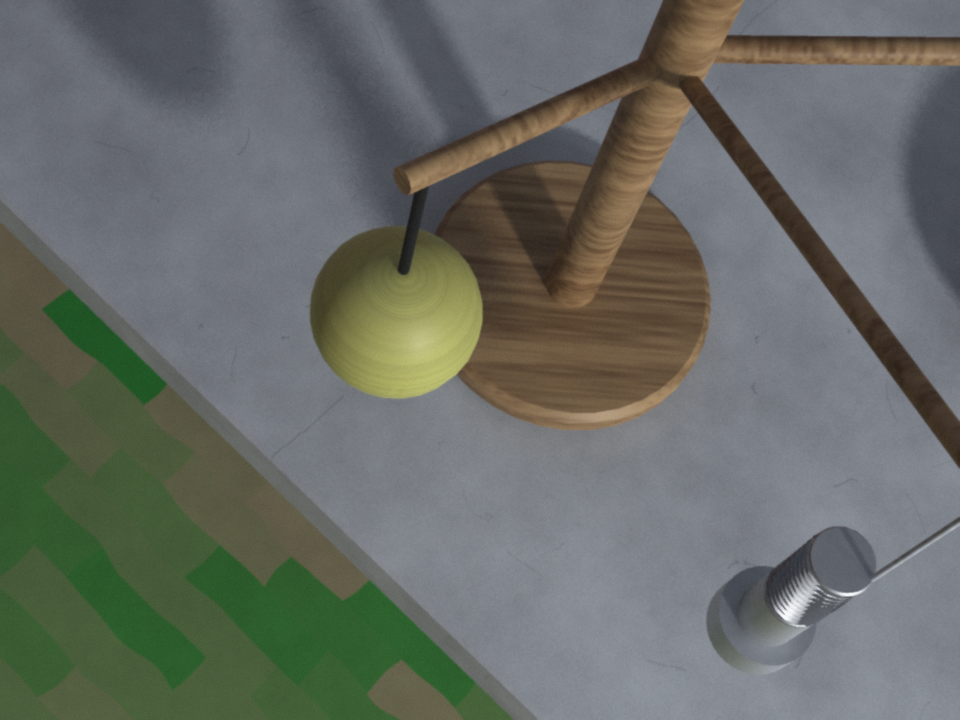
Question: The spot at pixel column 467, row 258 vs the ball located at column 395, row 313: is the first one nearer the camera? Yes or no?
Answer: No

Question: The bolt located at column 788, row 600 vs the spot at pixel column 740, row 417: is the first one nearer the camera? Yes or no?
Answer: Yes

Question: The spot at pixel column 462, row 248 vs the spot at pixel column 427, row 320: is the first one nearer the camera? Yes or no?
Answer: No

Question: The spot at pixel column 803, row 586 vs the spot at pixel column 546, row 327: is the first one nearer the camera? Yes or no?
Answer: Yes

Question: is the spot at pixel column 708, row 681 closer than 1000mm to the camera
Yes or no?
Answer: Yes

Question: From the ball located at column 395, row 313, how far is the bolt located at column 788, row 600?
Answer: The distance of the ball located at column 395, row 313 from the bolt located at column 788, row 600 is about 146mm.

